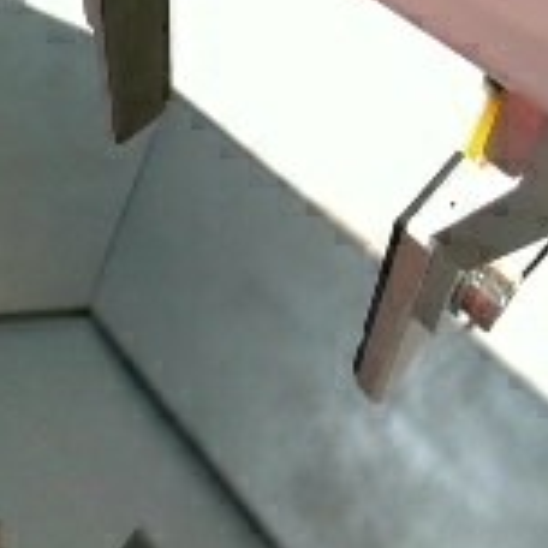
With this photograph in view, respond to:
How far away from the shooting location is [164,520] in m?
0.36

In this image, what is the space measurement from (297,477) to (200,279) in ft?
0.54

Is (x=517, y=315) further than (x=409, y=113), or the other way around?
(x=409, y=113)

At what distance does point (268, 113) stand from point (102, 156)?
21.1 cm

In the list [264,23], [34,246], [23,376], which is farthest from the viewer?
[264,23]

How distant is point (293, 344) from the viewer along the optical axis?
467 mm

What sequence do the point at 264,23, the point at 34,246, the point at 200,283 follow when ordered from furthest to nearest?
the point at 264,23 > the point at 200,283 > the point at 34,246

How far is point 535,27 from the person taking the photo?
75 millimetres

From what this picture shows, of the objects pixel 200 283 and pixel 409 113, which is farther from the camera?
pixel 409 113

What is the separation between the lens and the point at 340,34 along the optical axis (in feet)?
2.07

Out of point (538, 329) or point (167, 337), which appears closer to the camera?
point (167, 337)

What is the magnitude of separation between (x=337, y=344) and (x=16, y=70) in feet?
1.04

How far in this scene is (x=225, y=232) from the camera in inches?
20.73

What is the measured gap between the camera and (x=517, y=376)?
1.470 ft

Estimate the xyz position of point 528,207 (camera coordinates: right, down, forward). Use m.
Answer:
(0.043, -0.008, 0.102)

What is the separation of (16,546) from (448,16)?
301mm

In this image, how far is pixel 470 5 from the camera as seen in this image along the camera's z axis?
0.08 metres

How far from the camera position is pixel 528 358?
0.53 meters

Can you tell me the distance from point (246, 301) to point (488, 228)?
38.9 centimetres

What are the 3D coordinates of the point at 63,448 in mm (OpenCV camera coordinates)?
(-143, 89, 365)

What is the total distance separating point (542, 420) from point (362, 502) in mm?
141

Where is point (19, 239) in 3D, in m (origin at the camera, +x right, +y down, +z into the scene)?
(-0.209, -0.022, 0.446)

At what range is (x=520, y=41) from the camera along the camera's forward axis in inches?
3.03
